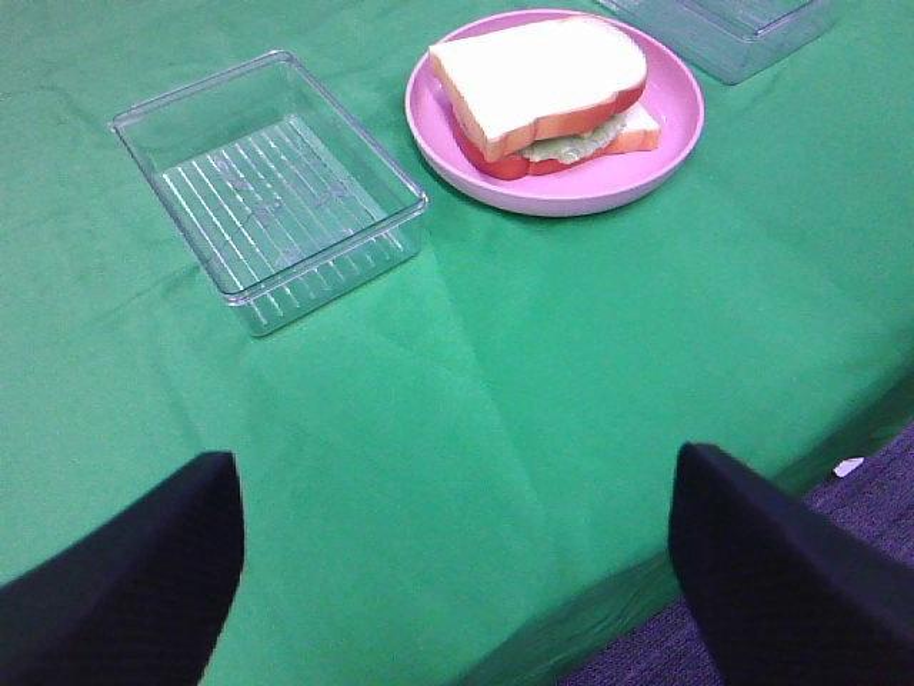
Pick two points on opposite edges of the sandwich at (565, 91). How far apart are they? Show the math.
Actual span ≈ 13.4 cm
Edge pixels: (452, 117), (645, 74)
Apparent span = sqrt((645 - 452)^2 + (117 - 74)^2) = 198 px
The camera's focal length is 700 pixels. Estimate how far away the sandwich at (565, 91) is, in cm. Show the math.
Depth = focal length * actual span / apparent span = 700 * 13.4 / 198 = 47.4 cm
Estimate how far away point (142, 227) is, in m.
0.479
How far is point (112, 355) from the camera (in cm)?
41.9
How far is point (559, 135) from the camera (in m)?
0.472
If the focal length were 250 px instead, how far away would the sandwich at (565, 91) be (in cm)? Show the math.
Depth = focal length * actual span / apparent span = 250 * 13.4 / 198 = 16.9 cm
